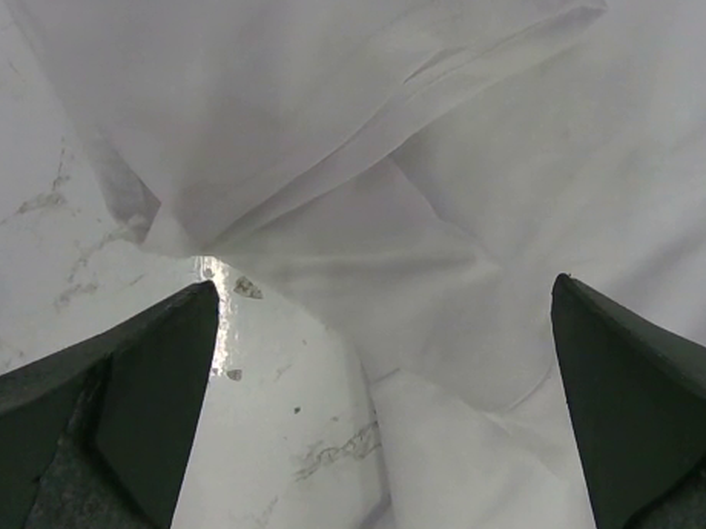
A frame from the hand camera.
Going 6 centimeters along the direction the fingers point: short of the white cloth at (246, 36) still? yes
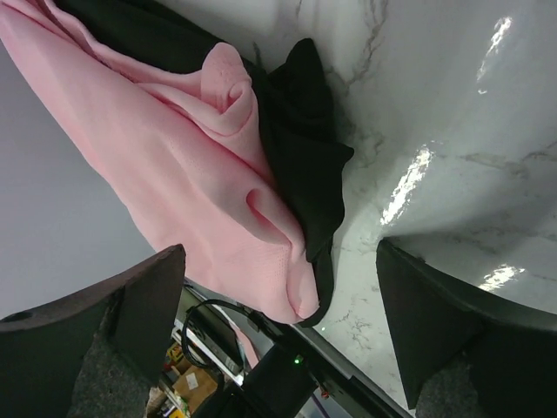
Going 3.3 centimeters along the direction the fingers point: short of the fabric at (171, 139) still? no
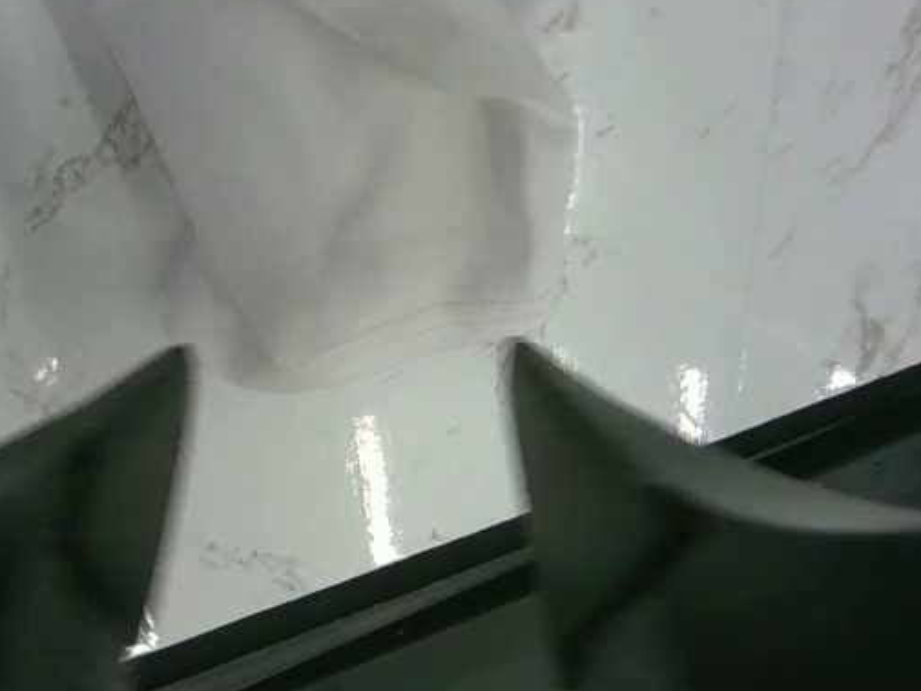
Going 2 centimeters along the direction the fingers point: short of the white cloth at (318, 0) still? yes
